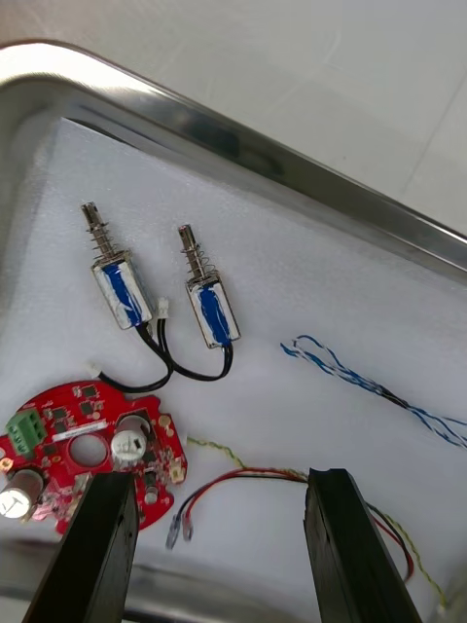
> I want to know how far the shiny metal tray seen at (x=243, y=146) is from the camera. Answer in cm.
13.0 cm from the camera.
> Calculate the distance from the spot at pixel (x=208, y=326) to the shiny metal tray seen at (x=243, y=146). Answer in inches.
roughly 3.0 in
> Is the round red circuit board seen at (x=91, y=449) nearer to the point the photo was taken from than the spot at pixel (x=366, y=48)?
No.
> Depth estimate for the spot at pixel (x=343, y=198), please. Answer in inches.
Roughly 5.5 in from the viewpoint.
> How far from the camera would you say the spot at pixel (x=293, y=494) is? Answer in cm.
It's roughly 22.1 cm from the lens.
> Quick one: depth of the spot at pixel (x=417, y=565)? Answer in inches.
Looks like 9.7 in.
